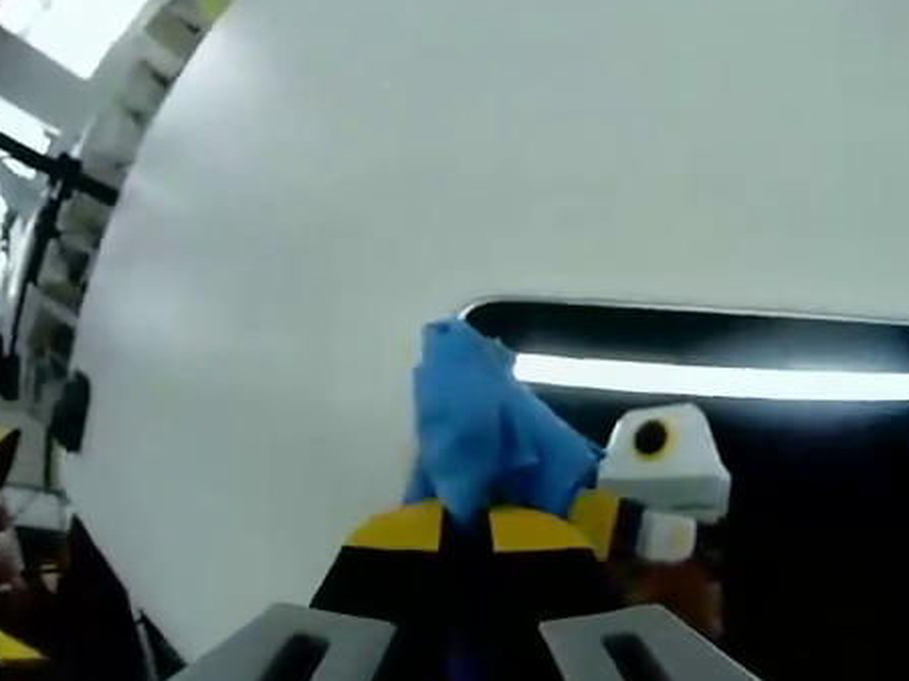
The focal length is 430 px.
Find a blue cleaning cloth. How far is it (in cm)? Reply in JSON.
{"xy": [495, 445], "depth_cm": 10.3}
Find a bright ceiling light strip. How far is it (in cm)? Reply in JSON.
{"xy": [536, 368], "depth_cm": 13.5}
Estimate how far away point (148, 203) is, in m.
0.37
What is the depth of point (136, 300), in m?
0.32
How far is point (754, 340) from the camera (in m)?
0.10
